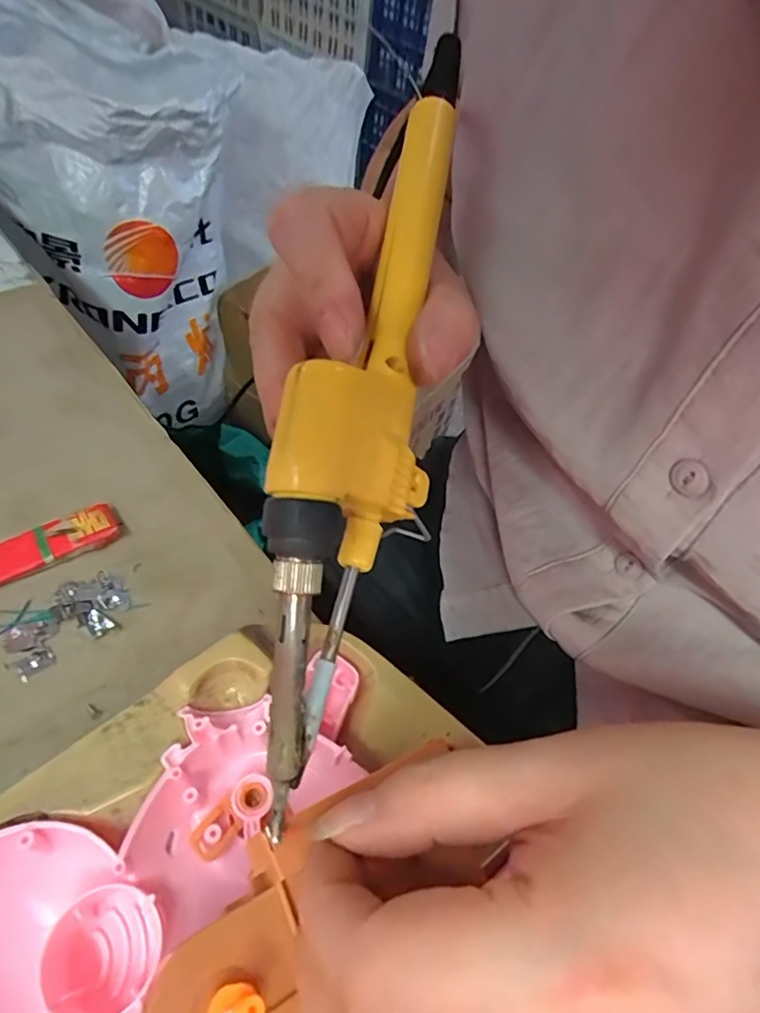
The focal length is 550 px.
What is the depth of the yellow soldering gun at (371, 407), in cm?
15.3
